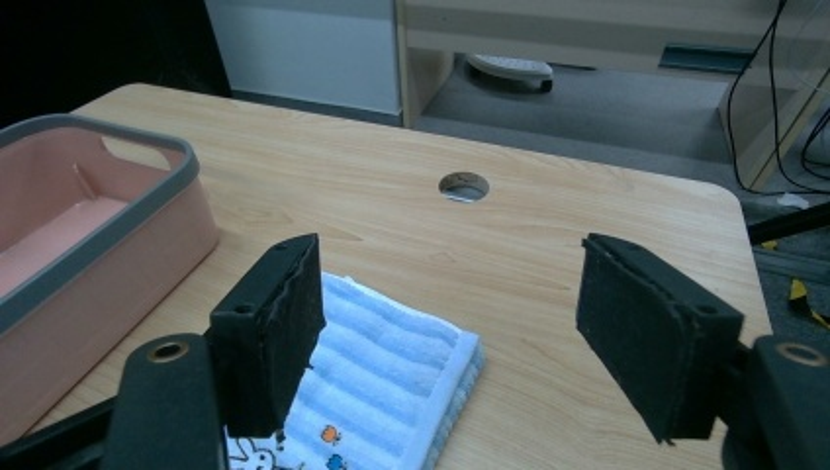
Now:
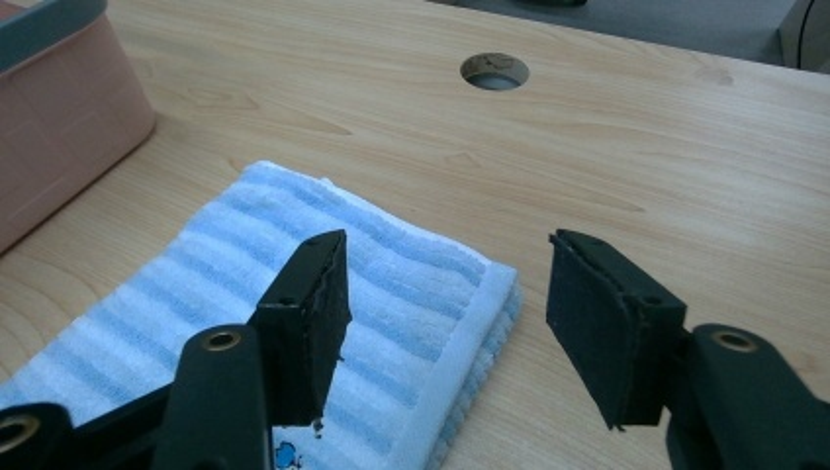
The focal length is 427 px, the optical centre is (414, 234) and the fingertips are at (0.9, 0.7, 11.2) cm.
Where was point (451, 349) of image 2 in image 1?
[438, 389]
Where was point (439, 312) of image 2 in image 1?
[429, 365]
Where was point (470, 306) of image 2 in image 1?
[449, 360]
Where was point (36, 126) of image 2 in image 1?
[154, 250]
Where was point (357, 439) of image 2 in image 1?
[380, 449]
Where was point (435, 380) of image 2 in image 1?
[428, 408]
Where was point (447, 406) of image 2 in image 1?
[435, 425]
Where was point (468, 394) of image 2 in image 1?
[450, 419]
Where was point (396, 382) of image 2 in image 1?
[403, 412]
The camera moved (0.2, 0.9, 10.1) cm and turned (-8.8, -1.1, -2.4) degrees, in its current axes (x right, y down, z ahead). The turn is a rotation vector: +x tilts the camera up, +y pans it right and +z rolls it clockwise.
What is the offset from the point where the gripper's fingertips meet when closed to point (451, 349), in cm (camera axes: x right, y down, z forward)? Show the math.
Match in image 1: (438, 389)
Lens distortion: small
Corrected for the turn = (438, 389) rotated by (8.8, 1.1, 2.4) degrees = (440, 319)
Shift in y = 319 - 349 = -30 px
Pixels from centre = 319 - 234 = 85 px
Depth = (focal length × move down - pixels from centre × move ahead) / shift = (427 × 0.9 - 85 × 10.1) / (-30) = (384.3 - 858.5) / (-30) = -474.2 / (-30) = 15.8 cm
Right of the camera = (x - centre x) × depth / focal length = (451 - 414) × 15.8 / 427 = 1.4 cm
Down from the camera = (y - centre y) × depth / focal length = (349 - 234) × 15.8 / 427 = 4.3 cm
From the fingertips = (right, down, depth) - fingertips = (1.4, 4.3, 15.8) - (0.9, 0.7, 11.2) = (0.5, 3.6, 4.6) cm
Is that point where the fingertips would close? no
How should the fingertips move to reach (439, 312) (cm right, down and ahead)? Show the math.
Match in image 1: (429, 365)
Lens distortion: small
Corrected for the turn = (429, 365) rotated by (8.8, 1.1, 2.4) degrees = (433, 297)
Shift in y = 297 - 312 = -15 px
Pixels from centre = 297 - 234 = 63 px
Depth = (focal length × move down - pixels from centre × move ahead) / shift = (427 × 0.9 - 63 × 10.1) / (-15) = (384.3 - 636.3) / (-15) = -252 / (-15) = 16.8 cm
Right of the camera = (x - centre x) × depth / focal length = (439 - 414) × 16.8 / 427 = 1.0 cm
Down from the camera = (y - centre y) × depth / focal length = (312 - 234) × 16.8 / 427 = 3.1 cm
From the fingertips = (right, down, depth) - fingertips = (1.0, 3.1, 16.8) - (0.9, 0.7, 11.2) = (0.1, 2.4, 5.6) cm
Is that point where the fingertips would close? no
